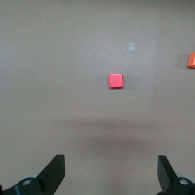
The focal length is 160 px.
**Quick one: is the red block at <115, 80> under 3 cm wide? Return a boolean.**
False

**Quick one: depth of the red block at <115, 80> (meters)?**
0.558 m

